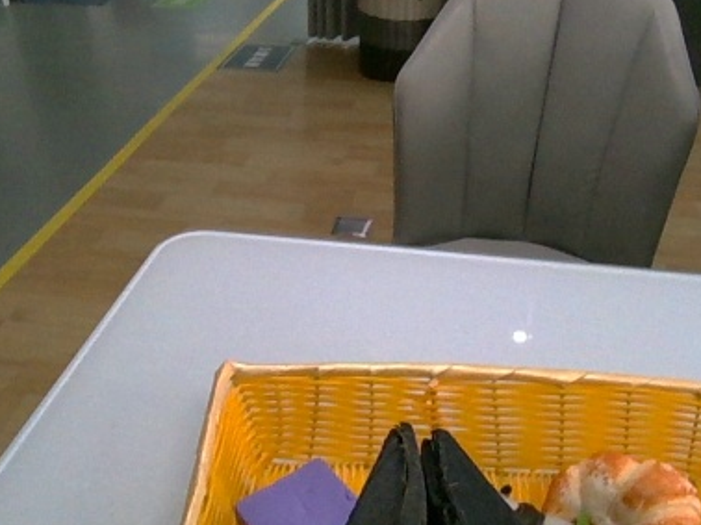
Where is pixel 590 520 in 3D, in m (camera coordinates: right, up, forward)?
(0.145, -0.155, 0.438)

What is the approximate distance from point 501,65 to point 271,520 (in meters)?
0.788

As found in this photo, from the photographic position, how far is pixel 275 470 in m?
0.492

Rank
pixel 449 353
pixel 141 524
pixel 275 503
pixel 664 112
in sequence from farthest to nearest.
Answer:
1. pixel 664 112
2. pixel 449 353
3. pixel 141 524
4. pixel 275 503

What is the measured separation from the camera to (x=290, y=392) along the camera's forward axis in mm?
488

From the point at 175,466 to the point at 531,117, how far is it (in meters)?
0.726

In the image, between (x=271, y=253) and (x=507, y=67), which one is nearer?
(x=271, y=253)

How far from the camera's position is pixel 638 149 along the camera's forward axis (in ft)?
3.209

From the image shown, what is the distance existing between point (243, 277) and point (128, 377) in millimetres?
178

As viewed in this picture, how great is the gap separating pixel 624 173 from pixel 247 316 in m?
0.580

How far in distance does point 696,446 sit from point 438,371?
0.182 m

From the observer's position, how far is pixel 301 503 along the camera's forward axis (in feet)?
1.310

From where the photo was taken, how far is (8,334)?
186.9cm

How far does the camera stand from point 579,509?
1.449 feet

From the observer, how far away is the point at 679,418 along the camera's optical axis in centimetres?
48.8

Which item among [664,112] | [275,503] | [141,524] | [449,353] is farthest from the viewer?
[664,112]

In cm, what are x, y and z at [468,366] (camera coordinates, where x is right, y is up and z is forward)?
(7.8, -6.9, 49.0)

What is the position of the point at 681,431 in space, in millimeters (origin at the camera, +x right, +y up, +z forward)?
(222, -113, 489)

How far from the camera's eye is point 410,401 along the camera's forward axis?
19.31 inches

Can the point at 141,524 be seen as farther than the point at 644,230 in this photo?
No

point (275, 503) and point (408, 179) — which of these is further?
point (408, 179)

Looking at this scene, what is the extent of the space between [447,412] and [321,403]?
0.085 m

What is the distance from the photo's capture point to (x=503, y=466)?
499mm
